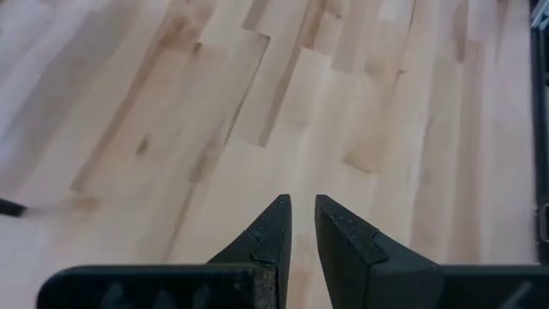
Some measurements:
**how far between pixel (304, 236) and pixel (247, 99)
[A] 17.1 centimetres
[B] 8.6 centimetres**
A

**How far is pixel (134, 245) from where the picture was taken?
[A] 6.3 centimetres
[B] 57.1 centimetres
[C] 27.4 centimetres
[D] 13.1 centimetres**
C

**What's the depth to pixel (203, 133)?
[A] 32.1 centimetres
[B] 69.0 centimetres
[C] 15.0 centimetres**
A

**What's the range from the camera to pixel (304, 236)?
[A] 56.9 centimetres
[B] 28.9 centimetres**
B

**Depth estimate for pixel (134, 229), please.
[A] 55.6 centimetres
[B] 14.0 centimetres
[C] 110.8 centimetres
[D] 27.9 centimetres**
D

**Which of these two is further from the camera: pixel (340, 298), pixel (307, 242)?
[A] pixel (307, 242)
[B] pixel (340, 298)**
A

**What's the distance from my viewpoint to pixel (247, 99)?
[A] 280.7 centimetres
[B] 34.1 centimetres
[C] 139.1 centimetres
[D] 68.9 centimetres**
B

